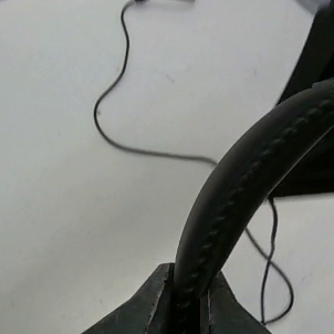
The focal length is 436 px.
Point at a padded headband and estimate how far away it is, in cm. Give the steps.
Position in the image: (242, 173)
Opposite edges: (175, 276), (319, 90)
Span in the image = √((319 - 175)² + (276 - 90)²) = 235 px
Actual span ≈ 6.0 cm
Depth = focal length · actual span / span in the image = 436 · 6.0 / 235 = 11.1 cm
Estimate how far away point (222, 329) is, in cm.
8.9
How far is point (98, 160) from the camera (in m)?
0.523
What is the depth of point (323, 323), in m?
0.504
